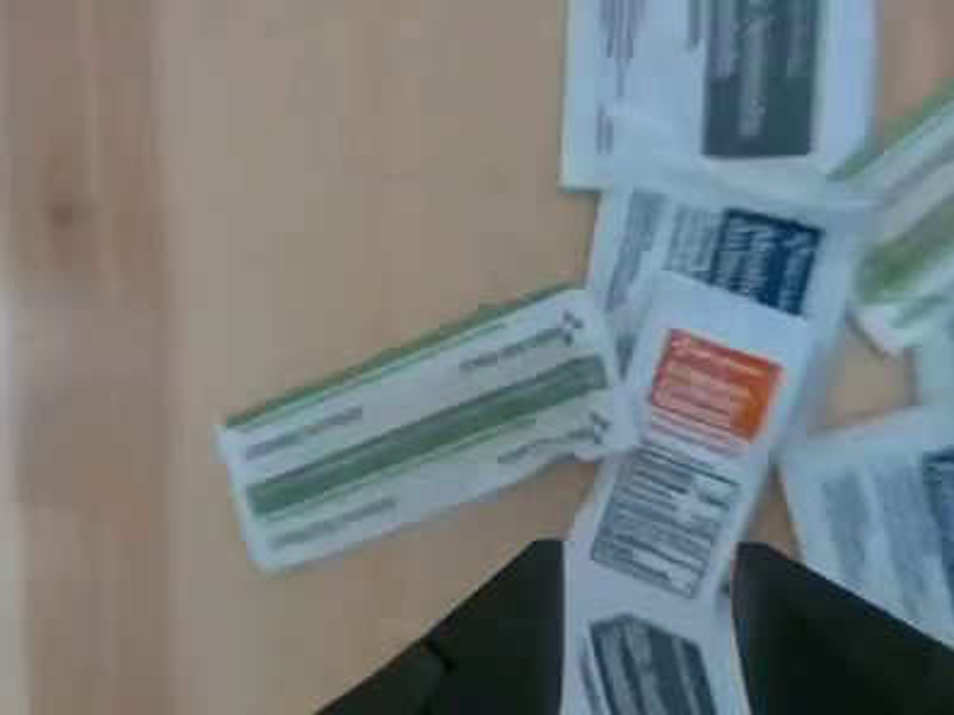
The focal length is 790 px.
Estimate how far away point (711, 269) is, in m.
0.145
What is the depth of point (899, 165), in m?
0.138
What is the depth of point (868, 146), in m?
0.139
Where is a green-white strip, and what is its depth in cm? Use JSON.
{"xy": [455, 426], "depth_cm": 15.4}
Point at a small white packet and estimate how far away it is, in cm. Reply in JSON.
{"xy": [706, 80], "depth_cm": 14.4}
